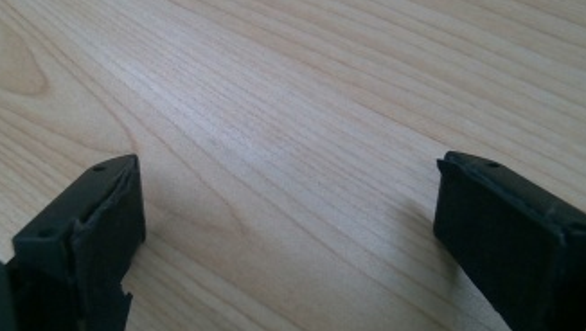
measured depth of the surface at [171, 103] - 13.3 cm
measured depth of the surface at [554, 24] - 15.9 cm
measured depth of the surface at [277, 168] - 12.7 cm
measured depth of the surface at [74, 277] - 6.0 cm
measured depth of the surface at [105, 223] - 6.9 cm
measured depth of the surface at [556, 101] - 14.4 cm
